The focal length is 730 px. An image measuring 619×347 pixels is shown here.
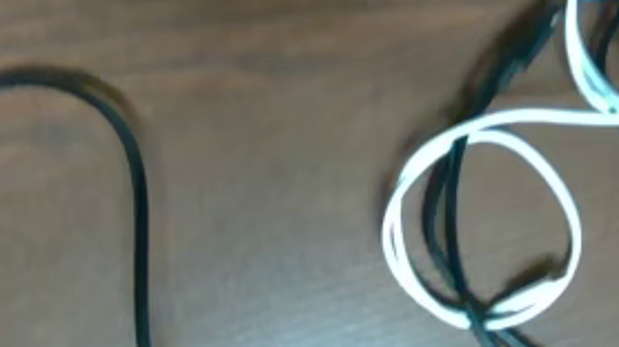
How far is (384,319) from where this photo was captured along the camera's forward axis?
0.278m

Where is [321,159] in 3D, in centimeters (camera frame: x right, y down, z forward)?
(0.5, -0.5, 28.0)

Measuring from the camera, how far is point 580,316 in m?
0.281

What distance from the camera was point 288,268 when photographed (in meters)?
0.278

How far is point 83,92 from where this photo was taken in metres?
0.278

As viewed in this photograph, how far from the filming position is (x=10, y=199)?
0.904ft

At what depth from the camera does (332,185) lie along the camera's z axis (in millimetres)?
280

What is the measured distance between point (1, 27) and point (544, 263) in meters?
0.224

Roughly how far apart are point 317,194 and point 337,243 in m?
0.020

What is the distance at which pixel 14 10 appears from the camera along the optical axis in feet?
0.914

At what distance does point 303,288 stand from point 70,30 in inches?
5.08

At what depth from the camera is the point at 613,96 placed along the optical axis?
0.917 ft

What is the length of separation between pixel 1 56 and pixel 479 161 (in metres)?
0.183

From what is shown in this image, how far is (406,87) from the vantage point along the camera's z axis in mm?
282

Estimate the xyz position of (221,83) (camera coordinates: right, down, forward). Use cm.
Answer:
(-3.2, -3.3, 28.0)

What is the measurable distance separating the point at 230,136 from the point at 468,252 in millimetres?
103

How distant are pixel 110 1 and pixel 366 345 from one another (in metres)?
0.162

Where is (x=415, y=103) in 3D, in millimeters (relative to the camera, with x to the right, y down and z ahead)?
(42, -27, 282)
